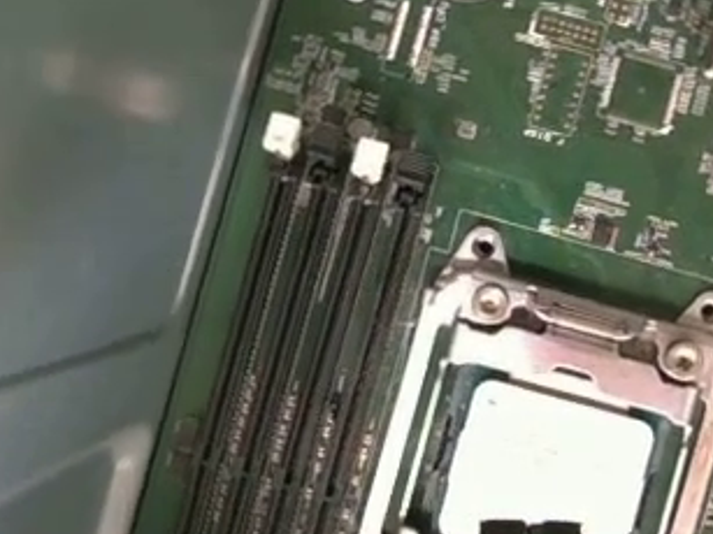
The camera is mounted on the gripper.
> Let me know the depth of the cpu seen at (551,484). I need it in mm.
210 mm
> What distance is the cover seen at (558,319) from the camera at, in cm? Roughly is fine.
21 cm
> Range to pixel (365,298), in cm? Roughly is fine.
22 cm
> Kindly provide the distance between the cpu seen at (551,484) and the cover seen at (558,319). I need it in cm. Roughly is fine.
4 cm
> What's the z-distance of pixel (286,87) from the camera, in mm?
223 mm
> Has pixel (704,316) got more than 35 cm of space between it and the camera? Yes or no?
No
